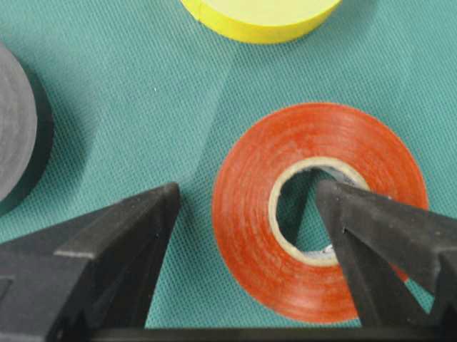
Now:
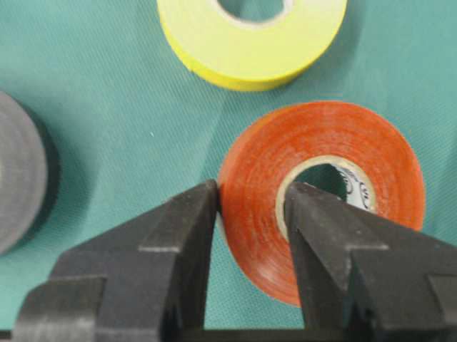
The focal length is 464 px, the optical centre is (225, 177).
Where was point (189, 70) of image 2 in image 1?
[196, 19]
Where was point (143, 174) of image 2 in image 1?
[144, 132]
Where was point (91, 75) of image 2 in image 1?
[89, 23]
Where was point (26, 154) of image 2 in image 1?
[16, 104]
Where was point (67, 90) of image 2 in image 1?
[62, 39]
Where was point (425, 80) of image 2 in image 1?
[454, 34]
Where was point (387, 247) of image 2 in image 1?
on the gripper
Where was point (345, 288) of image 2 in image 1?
on the gripper
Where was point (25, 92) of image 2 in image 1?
[16, 42]
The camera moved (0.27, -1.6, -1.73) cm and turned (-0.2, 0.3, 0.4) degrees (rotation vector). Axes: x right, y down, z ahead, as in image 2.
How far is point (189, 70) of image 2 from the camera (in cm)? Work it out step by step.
Match in image 1: (196, 19)
Lens distortion: small
Without the rotation = (196, 19) rotated by (0.2, -0.3, -0.4) degrees = (192, 17)
Parallax in y = 17 - 70 = -53 px
Pixels from centre = 17 - 177 = -160 px
Depth = (focal length × move down - pixels from centre × move ahead) / parallax = (464 × (-1.6) - (-160) × (-1.73)) / (-53) = (-742.4 - 276.8) / (-53) = -1019.2 / (-53) = 19.2 cm
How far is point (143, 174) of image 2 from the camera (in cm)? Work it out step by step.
Match in image 1: (144, 132)
Lens distortion: small
Without the rotation = (144, 132) rotated by (0.2, -0.3, -0.4) degrees = (141, 131)
Parallax in y = 131 - 174 = -43 px
Pixels from centre = 131 - 177 = -46 px
Depth = (focal length × move down - pixels from centre × move ahead) / parallax = (464 × (-1.6) - (-46) × (-1.73)) / (-43) = (-742.4 - 79.58) / (-43) = -821.98 / (-43) = 19.1 cm
